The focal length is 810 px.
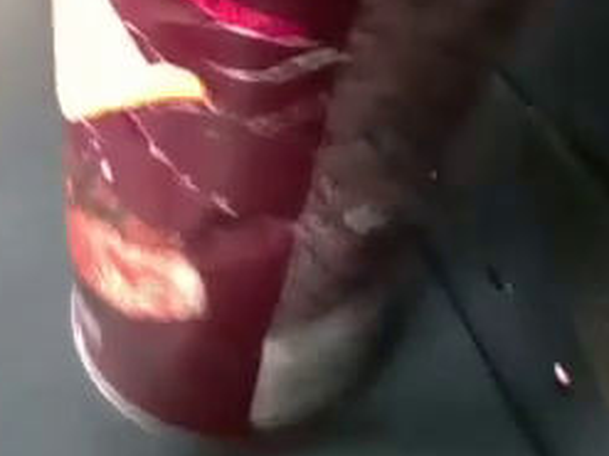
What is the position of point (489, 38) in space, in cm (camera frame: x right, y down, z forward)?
(2.1, -2.2, 9.7)

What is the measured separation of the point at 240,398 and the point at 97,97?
69 mm

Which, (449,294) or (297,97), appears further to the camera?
(449,294)

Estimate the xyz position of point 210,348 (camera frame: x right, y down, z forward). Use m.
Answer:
(-0.016, 0.020, 0.136)

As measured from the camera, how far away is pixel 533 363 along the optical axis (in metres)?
0.173

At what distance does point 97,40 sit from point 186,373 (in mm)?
69

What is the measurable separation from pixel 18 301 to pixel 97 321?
45 millimetres

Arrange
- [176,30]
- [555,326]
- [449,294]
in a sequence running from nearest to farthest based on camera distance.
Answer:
[176,30] < [555,326] < [449,294]

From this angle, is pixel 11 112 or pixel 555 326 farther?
pixel 11 112

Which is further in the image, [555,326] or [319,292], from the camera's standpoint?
[555,326]

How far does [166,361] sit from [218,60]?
71 millimetres

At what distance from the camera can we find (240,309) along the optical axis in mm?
126

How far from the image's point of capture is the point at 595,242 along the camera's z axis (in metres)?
0.109

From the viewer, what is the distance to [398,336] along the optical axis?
0.194 meters

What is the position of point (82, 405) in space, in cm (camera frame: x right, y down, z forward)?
(-4.8, 3.9, 17.4)

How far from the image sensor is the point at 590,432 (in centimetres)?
16.2

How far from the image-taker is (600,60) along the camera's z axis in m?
0.130

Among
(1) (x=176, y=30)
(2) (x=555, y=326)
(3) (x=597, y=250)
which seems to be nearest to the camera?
(1) (x=176, y=30)

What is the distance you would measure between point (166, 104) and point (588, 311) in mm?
60

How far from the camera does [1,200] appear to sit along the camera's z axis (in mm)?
202

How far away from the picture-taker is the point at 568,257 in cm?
11.5

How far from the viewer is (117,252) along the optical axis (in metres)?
0.125

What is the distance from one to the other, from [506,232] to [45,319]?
0.103m
